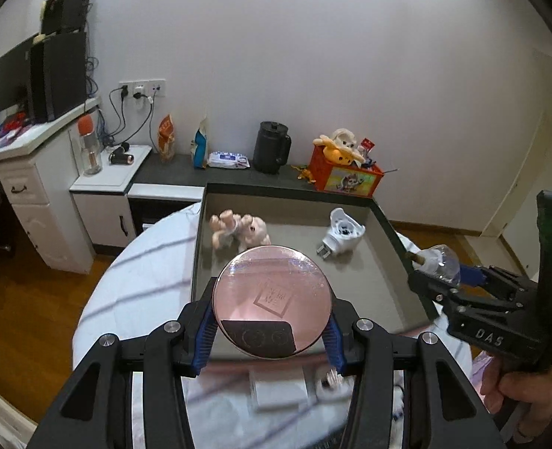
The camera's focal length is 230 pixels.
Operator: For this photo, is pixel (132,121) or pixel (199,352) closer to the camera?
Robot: pixel (199,352)
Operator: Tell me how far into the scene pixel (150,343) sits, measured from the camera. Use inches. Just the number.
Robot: 2.4
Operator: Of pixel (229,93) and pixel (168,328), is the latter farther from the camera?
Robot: Nope
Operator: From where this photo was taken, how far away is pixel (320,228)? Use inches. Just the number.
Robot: 14.5
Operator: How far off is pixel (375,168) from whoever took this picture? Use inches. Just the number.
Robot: 42.4
